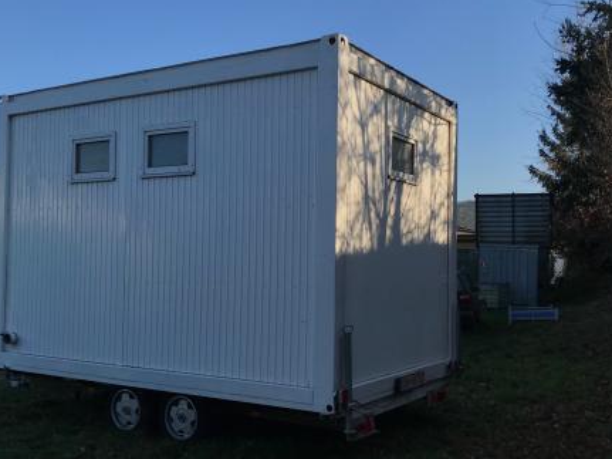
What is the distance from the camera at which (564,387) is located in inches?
367

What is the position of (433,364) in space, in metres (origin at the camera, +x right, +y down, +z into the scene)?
(1.24, 1.30, 7.06)

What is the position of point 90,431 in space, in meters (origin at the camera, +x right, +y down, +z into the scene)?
(-2.09, 1.95, 7.18)

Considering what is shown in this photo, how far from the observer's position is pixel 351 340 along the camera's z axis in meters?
5.62

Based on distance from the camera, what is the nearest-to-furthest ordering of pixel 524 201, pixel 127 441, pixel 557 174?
1. pixel 127 441
2. pixel 524 201
3. pixel 557 174

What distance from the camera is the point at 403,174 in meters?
6.65

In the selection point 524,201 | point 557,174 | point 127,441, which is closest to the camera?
point 127,441

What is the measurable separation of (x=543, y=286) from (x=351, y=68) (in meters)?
18.0

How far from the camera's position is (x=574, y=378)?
32.5 ft

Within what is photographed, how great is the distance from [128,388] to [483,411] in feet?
12.5

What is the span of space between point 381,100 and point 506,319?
41.5ft

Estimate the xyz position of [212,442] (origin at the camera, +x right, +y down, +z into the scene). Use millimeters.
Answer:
(-818, 1864, 6446)

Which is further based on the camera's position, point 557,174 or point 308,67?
point 557,174

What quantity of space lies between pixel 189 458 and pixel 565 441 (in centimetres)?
348

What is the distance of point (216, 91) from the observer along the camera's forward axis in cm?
621

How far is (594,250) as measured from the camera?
2495cm

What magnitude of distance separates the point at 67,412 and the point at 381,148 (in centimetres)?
450

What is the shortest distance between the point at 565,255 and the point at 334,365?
23.2 meters

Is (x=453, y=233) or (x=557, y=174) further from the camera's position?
(x=557, y=174)

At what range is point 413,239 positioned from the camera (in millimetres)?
6803

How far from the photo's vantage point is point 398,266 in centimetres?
651

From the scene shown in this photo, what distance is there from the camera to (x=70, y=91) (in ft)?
23.5
